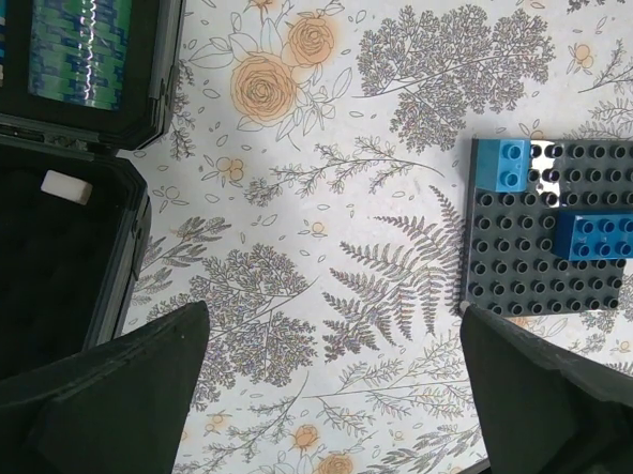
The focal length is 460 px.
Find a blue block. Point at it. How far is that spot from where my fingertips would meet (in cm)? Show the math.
Where the fingertips would meet: pixel (331, 319), depth ≈ 14.9 cm
Blue block: pixel (599, 235), depth ≈ 31.1 cm
Forward = object depth - fingertip depth = 31.1 - 14.9 = 16.2 cm
Right of the fingertips ≈ 17.9 cm
Down from the fingertips ≈ -3.6 cm
Distance = √(forward² + right² + down²) = √(16.2² + 17.9² + (-3.6)²) = 24.4 cm
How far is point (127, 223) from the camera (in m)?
0.214
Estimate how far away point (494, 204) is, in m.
0.313
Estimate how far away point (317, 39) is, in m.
0.277
